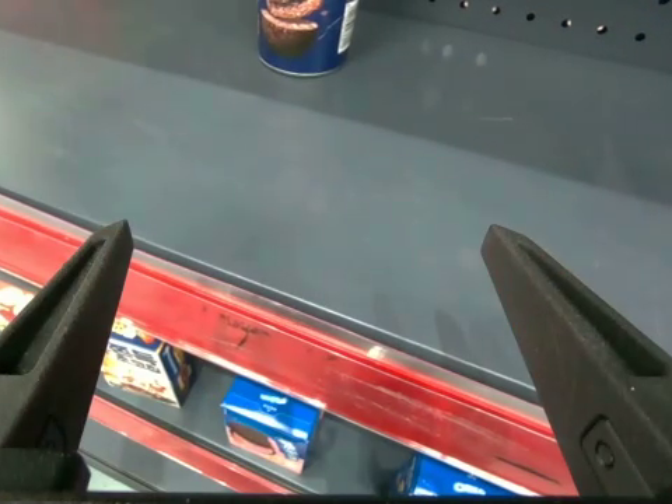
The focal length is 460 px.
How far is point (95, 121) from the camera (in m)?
0.303
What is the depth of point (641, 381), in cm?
7.4
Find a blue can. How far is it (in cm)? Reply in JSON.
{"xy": [305, 27], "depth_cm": 31.1}
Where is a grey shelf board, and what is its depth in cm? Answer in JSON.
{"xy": [328, 184], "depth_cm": 27.6}
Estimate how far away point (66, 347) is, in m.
0.082
